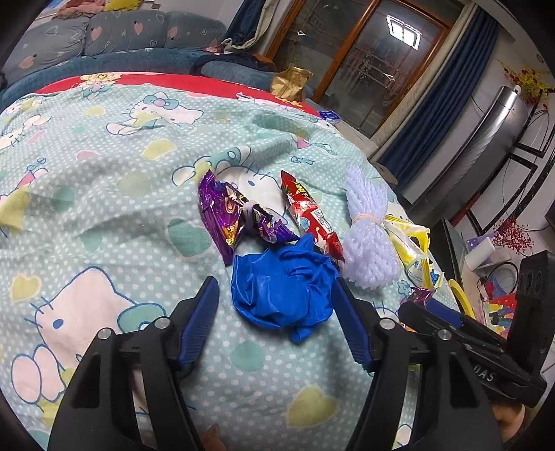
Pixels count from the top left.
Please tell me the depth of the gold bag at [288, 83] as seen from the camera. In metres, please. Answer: Approximately 0.815 m.
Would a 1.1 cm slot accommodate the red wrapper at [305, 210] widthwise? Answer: No.
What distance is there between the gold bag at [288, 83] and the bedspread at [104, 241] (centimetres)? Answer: Approximately 99.3 cm.
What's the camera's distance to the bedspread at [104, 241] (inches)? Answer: Approximately 4.0 in.
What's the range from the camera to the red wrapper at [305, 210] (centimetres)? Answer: Approximately 18.2 cm.
